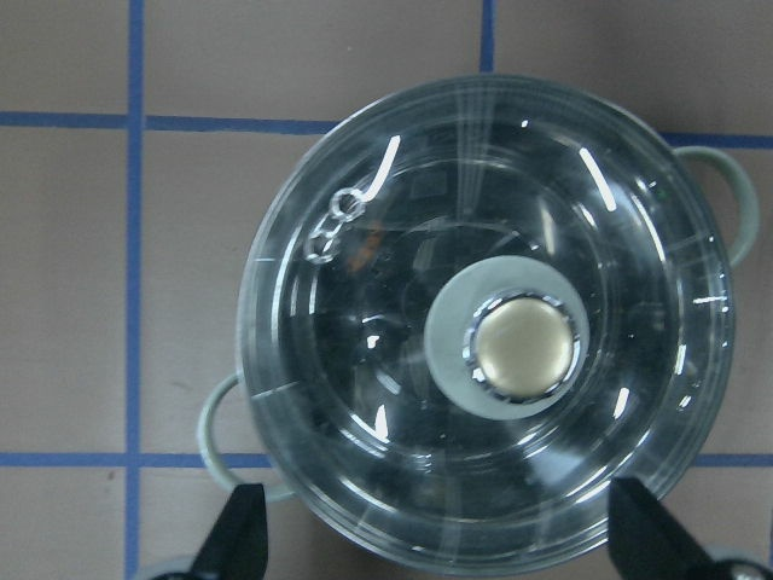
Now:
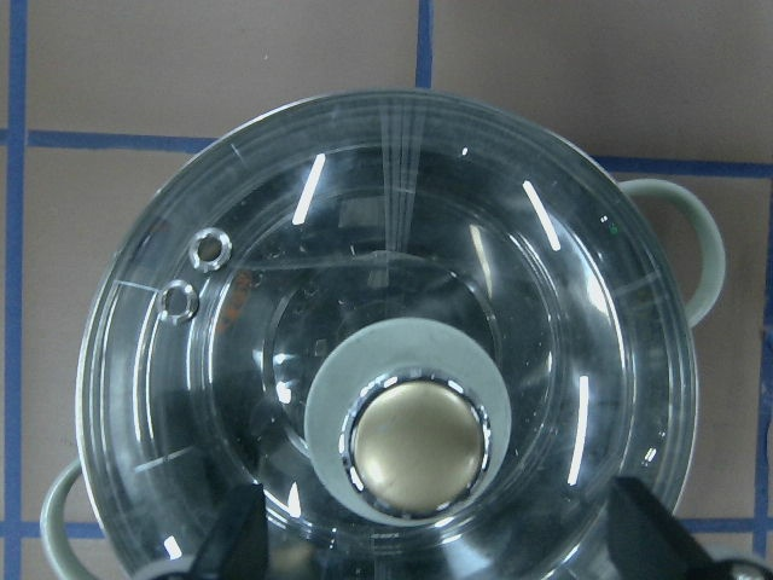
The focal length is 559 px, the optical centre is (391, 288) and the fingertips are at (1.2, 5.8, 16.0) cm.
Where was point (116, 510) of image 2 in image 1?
[266, 414]
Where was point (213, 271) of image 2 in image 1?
[345, 223]
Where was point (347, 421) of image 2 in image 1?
[471, 329]
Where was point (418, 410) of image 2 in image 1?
[522, 320]
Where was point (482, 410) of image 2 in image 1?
[571, 318]
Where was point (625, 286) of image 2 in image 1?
[677, 245]
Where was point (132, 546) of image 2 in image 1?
[278, 442]
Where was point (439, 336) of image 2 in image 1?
[532, 268]
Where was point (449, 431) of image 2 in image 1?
[548, 334]
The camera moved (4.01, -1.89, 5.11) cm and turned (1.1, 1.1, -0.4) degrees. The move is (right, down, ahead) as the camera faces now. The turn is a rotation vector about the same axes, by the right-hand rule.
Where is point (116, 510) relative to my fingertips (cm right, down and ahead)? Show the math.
Same point in image 1: (266, 414)
Lens distortion: small
Without the rotation = (266, 414) rotated by (-1.1, -1.1, 0.4) degrees = (253, 425)
Disparity in x = 253 - 116 = 137 px
Pixels from centre = 253 - 391 = -138 px
Depth = (focal length · move right - pixels from centre · move ahead) / disparity = (559 · 4.01 - (-138) · 5.11) / 137 = (2241.59 - (-705.18)) / 137 = 2946.77 / 137 = 21.5 cm
Right of the camera = (x - centre x) · depth / focal length = (116 - 391) · 21.5 / 559 = -10.6 cm
Down from the camera = (y - centre y) · depth / focal length = (510 - 288) · 21.5 / 559 = 8.5 cm
Offset = (right, down, depth) - fingertips = (-10.6, 8.5, 21.5) - (1.2, 5.8, 16.0) = (-11.8, 2.7, 5.5) cm
Between the fingers? no
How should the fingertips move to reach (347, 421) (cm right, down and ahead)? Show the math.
Same point in image 1: (471, 329)
Lens distortion: small
Without the rotation = (471, 329) rotated by (-1.1, -1.1, 0.4) degrees = (460, 340)
Disparity in x = 460 - 347 = 113 px
Pixels from centre = 460 - 391 = 69 px
Depth = (focal length · move right - pixels from centre · move ahead) / disparity = (559 · 4.01 - 69 · 5.11) / 113 = (2241.59 - 352.59) / 113 = 1889 / 113 = 16.7 cm
Right of the camera = (x - centre x) · depth / focal length = (347 - 391) · 16.7 / 559 = -1.3 cm
Down from the camera = (y - centre y) · depth / focal length = (421 - 288) · 16.7 / 559 = 4.0 cm
Offset = (right, down, depth) - fingertips = (-1.3, 4.0, 16.7) - (1.2, 5.8, 16.0) = (-2.5, -1.8, 0.7) cm
Between the fingers? no
